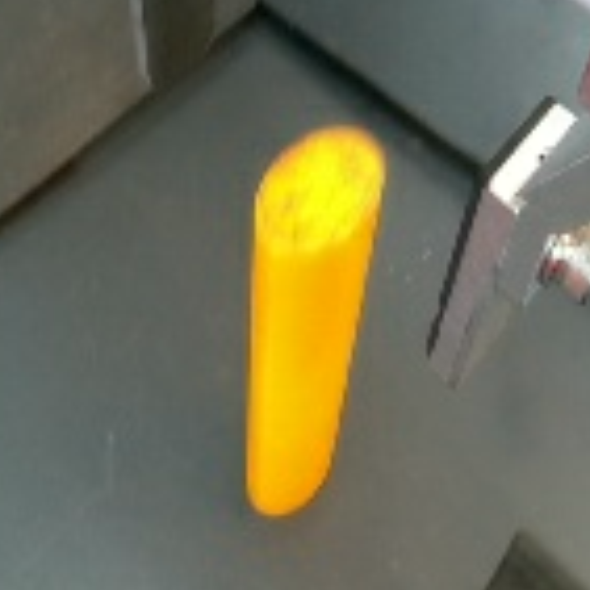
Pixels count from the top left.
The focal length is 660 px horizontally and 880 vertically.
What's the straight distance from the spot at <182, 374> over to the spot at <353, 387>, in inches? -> Best guess: 2.5in.
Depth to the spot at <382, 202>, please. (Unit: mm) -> About 289mm.
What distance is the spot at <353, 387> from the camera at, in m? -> Depth: 0.243m.
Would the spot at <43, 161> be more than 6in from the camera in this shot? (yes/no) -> Yes
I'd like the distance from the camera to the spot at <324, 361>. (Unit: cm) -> Maybe 16.6cm.
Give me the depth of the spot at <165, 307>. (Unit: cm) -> Looks like 25.4cm.
